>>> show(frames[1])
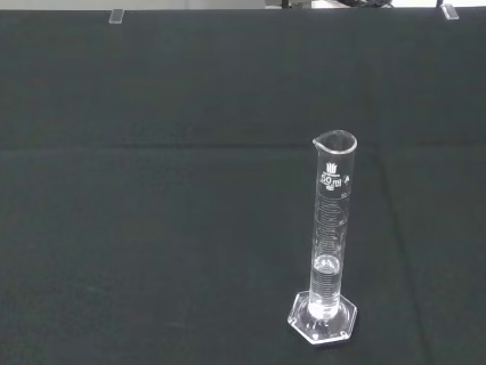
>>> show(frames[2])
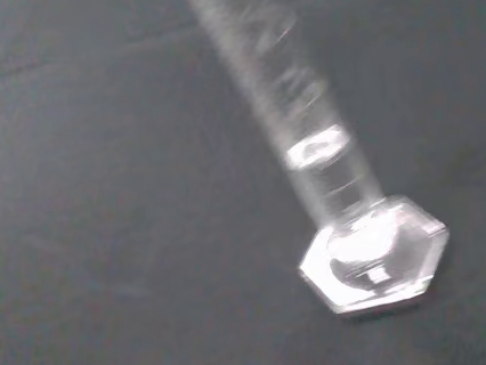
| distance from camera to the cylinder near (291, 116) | 24.5 cm |
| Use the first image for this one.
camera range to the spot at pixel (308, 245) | 68.3 cm |
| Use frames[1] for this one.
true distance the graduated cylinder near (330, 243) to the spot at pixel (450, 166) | 29.2 cm |
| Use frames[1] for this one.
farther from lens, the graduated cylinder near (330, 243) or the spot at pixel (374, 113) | the spot at pixel (374, 113) |
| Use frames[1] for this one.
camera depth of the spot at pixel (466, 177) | 75.7 cm |
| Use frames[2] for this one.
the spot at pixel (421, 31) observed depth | 41.5 cm |
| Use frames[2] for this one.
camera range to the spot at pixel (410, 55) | 40.4 cm |
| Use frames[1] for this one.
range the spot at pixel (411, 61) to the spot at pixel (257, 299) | 46.1 cm |
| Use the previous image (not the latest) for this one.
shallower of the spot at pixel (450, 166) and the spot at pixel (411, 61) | the spot at pixel (450, 166) |
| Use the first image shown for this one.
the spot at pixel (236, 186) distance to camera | 75.1 cm |
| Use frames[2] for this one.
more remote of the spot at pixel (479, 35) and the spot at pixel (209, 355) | the spot at pixel (479, 35) |
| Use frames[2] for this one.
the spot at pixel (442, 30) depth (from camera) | 40.8 cm |
